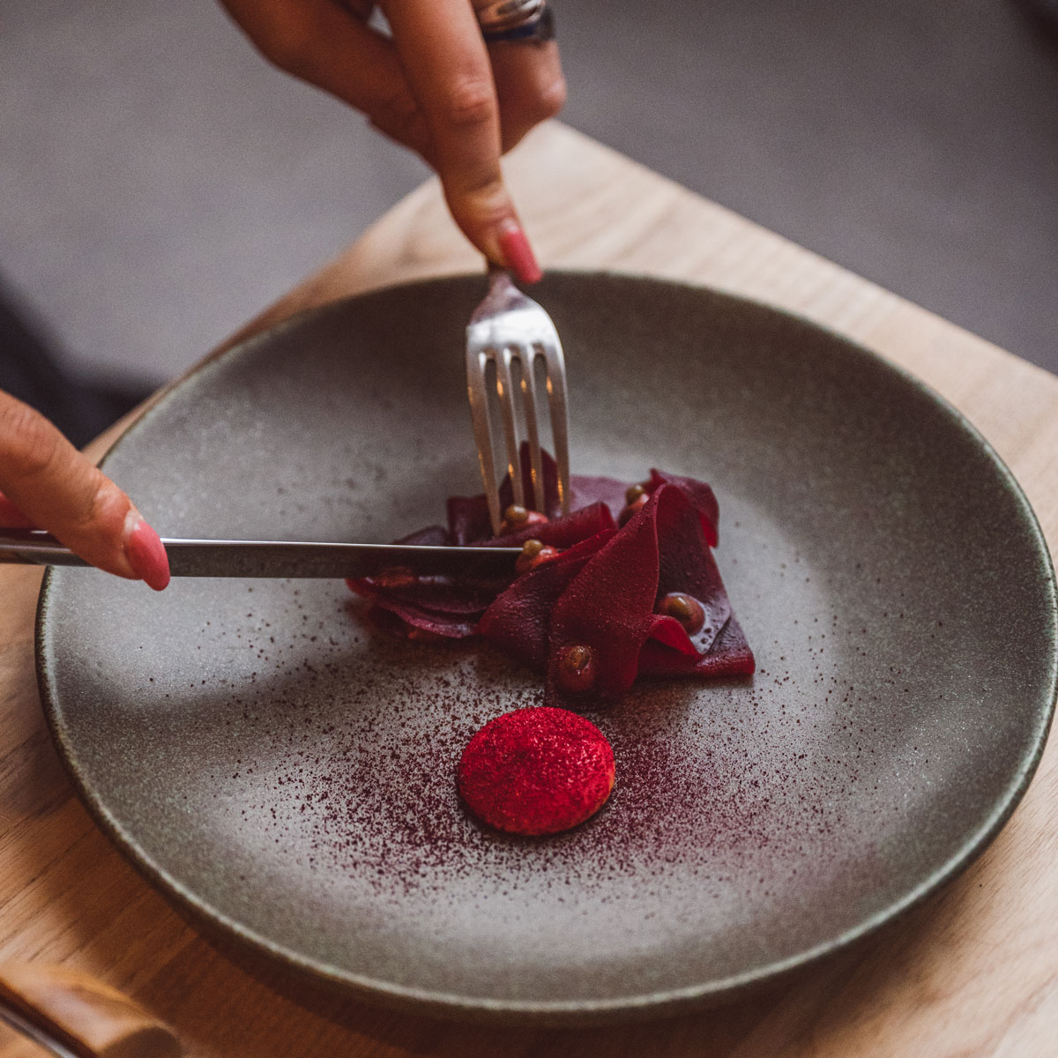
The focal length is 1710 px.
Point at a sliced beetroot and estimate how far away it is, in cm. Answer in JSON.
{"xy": [585, 586], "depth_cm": 42.2}
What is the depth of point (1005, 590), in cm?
41.7
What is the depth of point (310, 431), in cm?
48.1
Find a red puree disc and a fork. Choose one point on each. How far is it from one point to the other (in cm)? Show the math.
Red puree disc: pixel (536, 771), depth ≈ 38.4 cm
Fork: pixel (515, 391), depth ≈ 48.5 cm
Offset in the image plane ≈ 9.4 cm
Depth offset = 48.5 − 38.4 = 10.1 cm
Total distance = √(offset in the image plane² + depth offset²) = √(9.4² + 10.1²) = 13.8 cm
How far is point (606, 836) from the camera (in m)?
0.388
